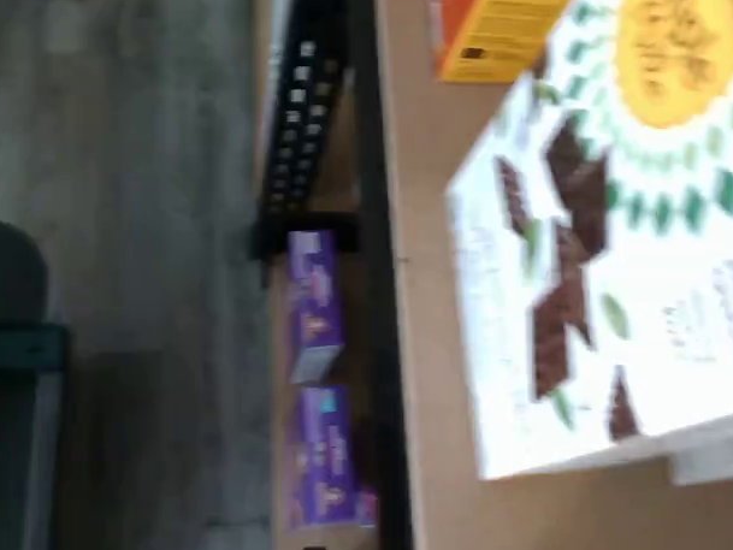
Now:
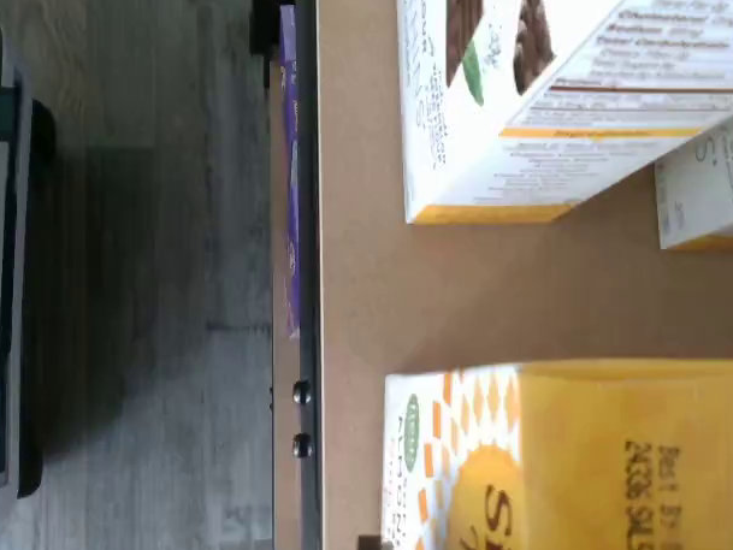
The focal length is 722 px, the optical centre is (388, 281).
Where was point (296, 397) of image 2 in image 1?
out of view
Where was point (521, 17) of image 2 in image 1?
[609, 396]
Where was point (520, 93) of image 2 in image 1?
[611, 441]
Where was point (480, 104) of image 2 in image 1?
[571, 430]
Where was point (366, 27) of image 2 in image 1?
[438, 326]
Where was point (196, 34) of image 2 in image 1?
[199, 244]
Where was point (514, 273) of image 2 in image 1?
[568, 517]
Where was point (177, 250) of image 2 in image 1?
[178, 448]
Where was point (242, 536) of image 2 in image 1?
out of view
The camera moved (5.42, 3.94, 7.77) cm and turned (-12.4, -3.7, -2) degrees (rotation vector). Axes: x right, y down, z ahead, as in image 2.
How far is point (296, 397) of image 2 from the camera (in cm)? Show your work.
Same point in image 1: out of view, so can't triangulate
Depth by eye ≈ 28.6 cm
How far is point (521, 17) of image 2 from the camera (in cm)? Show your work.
Same point in image 1: (609, 396)
Lens distortion: small
Without the rotation = (609, 396) rotated by (12.4, 3.7, 2) degrees = (657, 248)
Shift in y = 248 - 17 = 231 px
Pixels from centre = 248 - 281 = -33 px
Depth = (focal length × move down - pixels from centre × move ahead) / shift = (722 × 3.94 - (-33) × 7.77) / 231 = (2844.68 - (-256.41)) / 231 = 3101.09 / 231 = 13.4 cm
